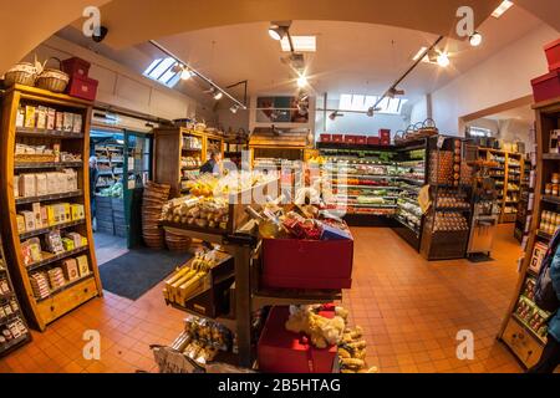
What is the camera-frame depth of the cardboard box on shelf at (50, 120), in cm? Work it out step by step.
Opposite edges: (51, 108), (49, 129)
True size across the line of sight ~ 24.3 cm
Apparent size = sqrt((51 - 49)**2 + (129 - 108)**2) = 21 px
Focal length ~ 240 px
Depth = focal length * true size / apparent size = 240 * 24.3 / 21 = 277.7 cm
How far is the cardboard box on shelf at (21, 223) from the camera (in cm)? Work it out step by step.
Opposite edges: (20, 213), (21, 233)
True size across the line of sight ~ 20.5 cm
Apparent size = sqrt((21 - 20)**2 + (233 - 213)**2) = 20 px
Depth = focal length * true size / apparent size = 240 * 20.5 / 20 = 246.0 cm
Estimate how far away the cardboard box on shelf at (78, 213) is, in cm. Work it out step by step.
Opposite edges: (77, 203), (77, 220)
True size across the line of sight ~ 21.0 cm
Apparent size = 220 - 203 = 17 px
Depth = focal length * true size / apparent size = 240 * 21.0 / 17 = 296.5 cm
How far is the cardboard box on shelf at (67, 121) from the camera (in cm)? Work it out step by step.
Opposite edges: (67, 112), (66, 131)
True size across the line of sight ~ 23.2 cm
Apparent size = sqrt((67 - 66)**2 + (131 - 112)**2) = 19 px
Depth = focal length * true size / apparent size = 240 * 23.2 / 19 = 293.1 cm
